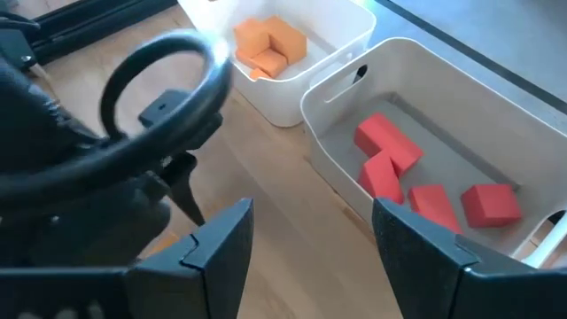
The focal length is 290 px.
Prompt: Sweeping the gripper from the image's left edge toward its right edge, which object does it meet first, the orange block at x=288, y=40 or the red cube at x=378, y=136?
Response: the orange block

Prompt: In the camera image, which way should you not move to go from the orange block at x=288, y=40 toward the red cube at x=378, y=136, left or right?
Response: left

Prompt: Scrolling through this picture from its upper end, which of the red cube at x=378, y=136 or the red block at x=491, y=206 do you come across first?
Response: the red cube

